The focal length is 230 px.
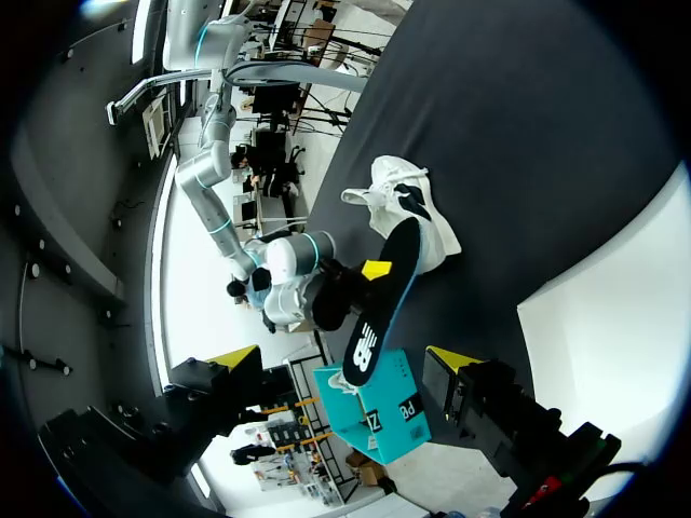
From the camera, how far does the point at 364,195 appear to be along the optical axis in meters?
0.37

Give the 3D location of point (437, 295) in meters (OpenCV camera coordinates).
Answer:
(0.194, 0.063, 0.438)

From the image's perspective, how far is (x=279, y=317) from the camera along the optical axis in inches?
20.39

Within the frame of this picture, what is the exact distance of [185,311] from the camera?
2.79 m

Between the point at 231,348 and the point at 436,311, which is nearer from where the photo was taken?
the point at 436,311

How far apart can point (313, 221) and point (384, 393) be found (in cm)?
78.9

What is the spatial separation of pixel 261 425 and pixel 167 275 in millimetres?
2701

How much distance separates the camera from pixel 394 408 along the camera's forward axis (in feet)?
1.52

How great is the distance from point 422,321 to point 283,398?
2566 millimetres

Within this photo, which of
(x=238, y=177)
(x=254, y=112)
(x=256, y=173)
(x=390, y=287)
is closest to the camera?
(x=390, y=287)

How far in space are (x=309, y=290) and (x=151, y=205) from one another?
407.9 cm

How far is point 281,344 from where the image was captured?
10.439ft

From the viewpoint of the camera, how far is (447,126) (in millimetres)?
342

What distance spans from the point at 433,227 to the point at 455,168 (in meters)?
0.12

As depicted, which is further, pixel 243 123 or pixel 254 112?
pixel 243 123

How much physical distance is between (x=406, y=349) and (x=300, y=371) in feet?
9.80

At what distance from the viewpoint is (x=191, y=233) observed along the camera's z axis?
10.840 ft

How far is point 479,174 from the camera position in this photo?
31.0cm

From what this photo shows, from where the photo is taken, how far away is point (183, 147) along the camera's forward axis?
389.4cm

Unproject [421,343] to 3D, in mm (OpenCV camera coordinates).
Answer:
(183, 186, 491)

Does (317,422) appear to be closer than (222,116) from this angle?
No

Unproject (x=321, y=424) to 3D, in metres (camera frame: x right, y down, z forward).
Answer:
(-0.330, 2.379, 2.775)

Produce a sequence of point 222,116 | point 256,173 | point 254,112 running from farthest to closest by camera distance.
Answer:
1. point 256,173
2. point 254,112
3. point 222,116
